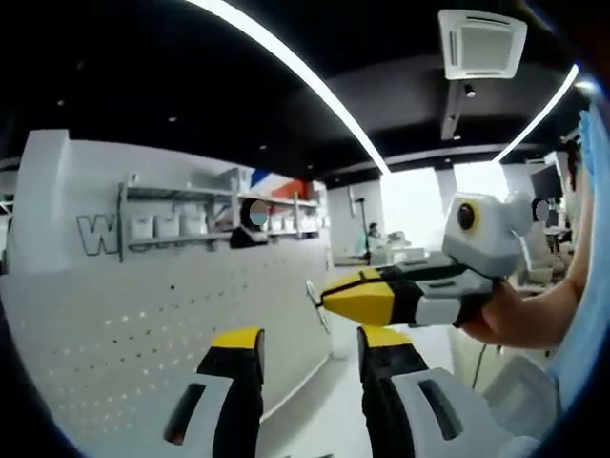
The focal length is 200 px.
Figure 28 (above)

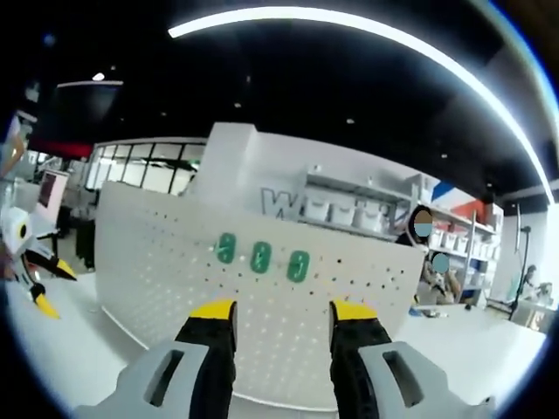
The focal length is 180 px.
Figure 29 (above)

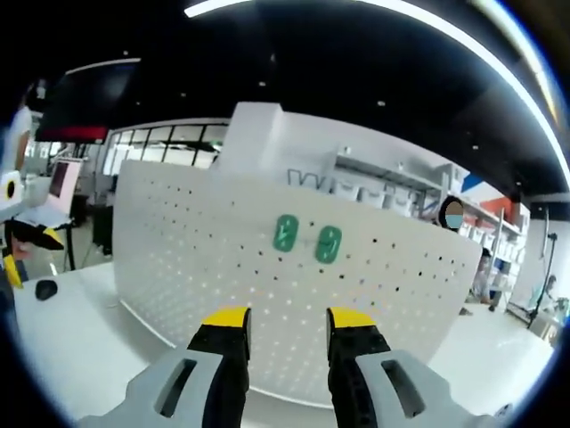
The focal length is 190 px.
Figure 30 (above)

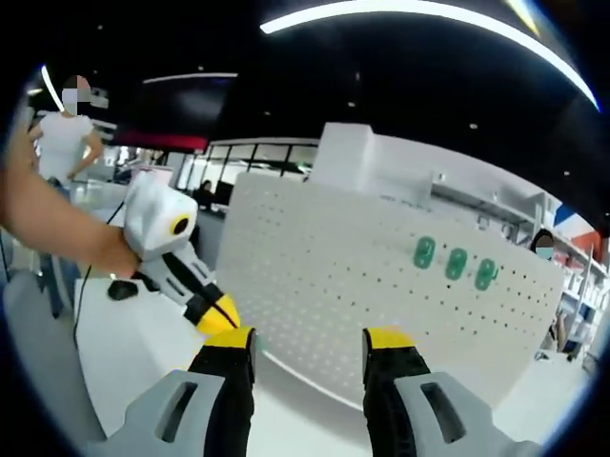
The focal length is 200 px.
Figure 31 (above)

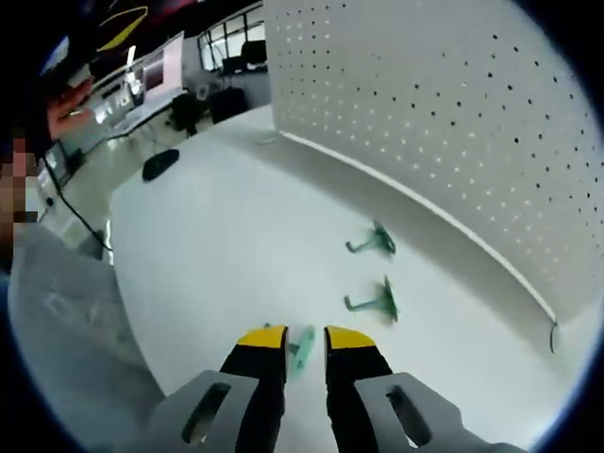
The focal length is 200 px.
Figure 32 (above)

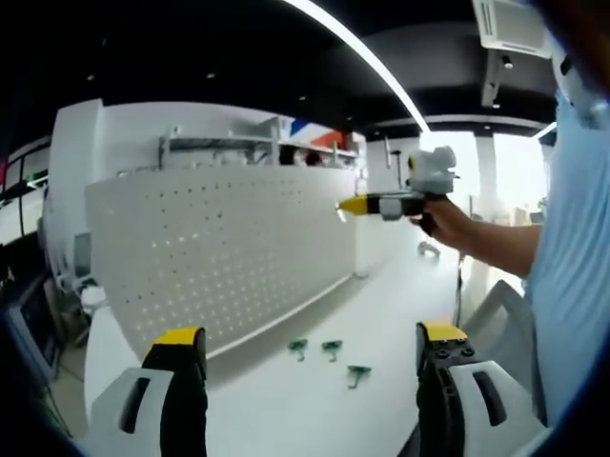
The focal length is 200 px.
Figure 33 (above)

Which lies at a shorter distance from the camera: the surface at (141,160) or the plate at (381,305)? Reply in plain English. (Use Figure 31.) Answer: Measured from the camera, the closer of the surface at (141,160) and the plate at (381,305) is the plate at (381,305).
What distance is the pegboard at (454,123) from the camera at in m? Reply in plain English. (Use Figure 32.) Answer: The z-distance from the camera to the pegboard at (454,123) is 0.149m.
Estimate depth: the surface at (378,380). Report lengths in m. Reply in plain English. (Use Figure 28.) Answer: The scene depth at the surface at (378,380) is 0.057m.
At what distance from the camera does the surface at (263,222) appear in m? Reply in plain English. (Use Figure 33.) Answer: The surface at (263,222) sits 0.417m from the camera.
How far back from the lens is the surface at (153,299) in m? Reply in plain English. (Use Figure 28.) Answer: Relative to the camera, the surface at (153,299) sits at a depth of 0.189m.
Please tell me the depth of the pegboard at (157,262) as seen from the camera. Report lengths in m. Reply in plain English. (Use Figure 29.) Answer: The pegboard at (157,262) appears at a camera distance of 0.268m.
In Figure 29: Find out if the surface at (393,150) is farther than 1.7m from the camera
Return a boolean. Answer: True
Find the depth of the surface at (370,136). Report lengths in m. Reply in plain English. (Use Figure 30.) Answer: In camera coordinates, the surface at (370,136) has a depth of 2.423m.
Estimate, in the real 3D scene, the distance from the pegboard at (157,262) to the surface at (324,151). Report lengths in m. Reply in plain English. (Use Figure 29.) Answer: Taking depth into account, the pegboard at (157,262) and the surface at (324,151) are 2.817m apart.
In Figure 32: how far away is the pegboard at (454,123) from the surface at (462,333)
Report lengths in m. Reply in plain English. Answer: The distance from the surface at (462,333) to the pegboard at (454,123) is 0.225m.
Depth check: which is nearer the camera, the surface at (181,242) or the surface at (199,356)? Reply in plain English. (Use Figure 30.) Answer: Looking at the surface at (181,242) and the surface at (199,356), what sits nearer the lens is the surface at (199,356).
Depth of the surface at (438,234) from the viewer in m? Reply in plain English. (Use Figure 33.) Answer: From the lens, the surface at (438,234) is about 0.273m away.
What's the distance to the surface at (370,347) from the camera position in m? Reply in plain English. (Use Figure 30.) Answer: The distance between the camera and the surface at (370,347) comes out to 0.061m.
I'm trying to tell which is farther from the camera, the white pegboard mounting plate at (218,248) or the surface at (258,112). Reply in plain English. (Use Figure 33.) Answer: In terms of distance to the camera, between the white pegboard mounting plate at (218,248) and the surface at (258,112) the larger belongs to the surface at (258,112).
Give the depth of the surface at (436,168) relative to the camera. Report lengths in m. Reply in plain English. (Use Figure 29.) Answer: Relative to the camera, the surface at (436,168) sits at a depth of 2.355m.
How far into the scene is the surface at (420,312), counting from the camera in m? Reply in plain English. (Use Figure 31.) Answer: The surface at (420,312) appears at a camera distance of 0.245m.
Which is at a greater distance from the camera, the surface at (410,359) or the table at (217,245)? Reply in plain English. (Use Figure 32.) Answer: Comparing the table at (217,245) and the surface at (410,359), the more distant object is the table at (217,245).
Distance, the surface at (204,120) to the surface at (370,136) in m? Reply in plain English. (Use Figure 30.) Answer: The actual distance between the surface at (204,120) and the surface at (370,136) is close to 3.275m.
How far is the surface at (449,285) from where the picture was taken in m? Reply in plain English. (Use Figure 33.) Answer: The distance from the camera to the surface at (449,285) is 0.545m.
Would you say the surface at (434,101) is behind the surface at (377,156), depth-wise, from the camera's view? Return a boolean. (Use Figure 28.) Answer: False
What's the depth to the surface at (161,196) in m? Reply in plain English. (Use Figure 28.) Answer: The scene depth at the surface at (161,196) is 1.958m.
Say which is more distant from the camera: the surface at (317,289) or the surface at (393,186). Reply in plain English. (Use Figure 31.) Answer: Depth comparison of the surface at (317,289) and the surface at (393,186): the farther is the surface at (393,186).
